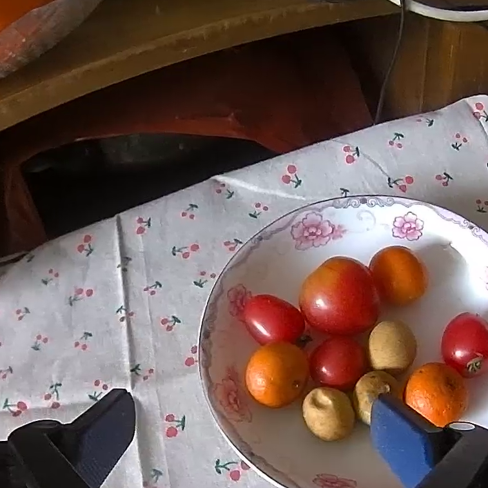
Picture-wise, does getting the pale tan round fruit at pixel 327,408 to the cherry-print cloth at pixel 101,309 require moving it down or up?
A. down
B. up
-> B.
The cherry-print cloth at pixel 101,309 stays put; if you carried the red tomato at pixel 470,344 there, would you move it right or left across the image?
A. right
B. left
-> B.
Quick check: is the pale tan round fruit at pixel 327,408 less than 4 centimetres wide?
A. No
B. Yes
-> B.
